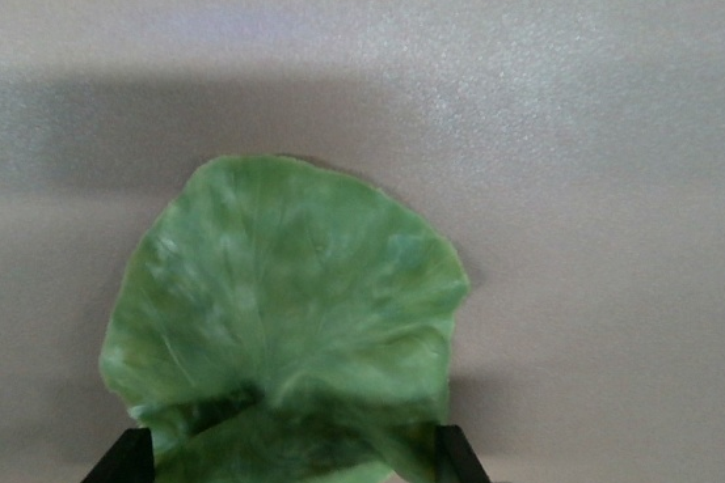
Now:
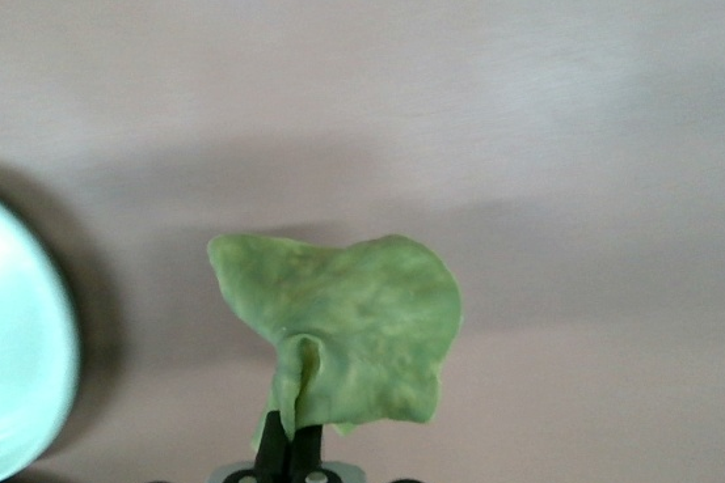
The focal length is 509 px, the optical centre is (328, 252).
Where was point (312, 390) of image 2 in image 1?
moved
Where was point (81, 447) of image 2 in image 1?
out of view
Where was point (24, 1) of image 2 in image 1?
out of view
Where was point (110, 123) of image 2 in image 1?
out of view
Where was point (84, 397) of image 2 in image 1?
out of view
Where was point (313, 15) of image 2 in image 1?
out of view
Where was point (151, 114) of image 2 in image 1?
out of view
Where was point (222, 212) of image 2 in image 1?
out of view
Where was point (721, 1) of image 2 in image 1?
out of view
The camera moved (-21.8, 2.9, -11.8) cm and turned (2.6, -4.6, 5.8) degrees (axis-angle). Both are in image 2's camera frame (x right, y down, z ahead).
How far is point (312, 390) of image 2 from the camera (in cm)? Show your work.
In image 1: it moved, so can't triangulate
Estimated depth: about 14.8 cm
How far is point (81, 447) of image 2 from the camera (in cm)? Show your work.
In image 1: out of view, so can't triangulate
Estimated depth: about 31.9 cm
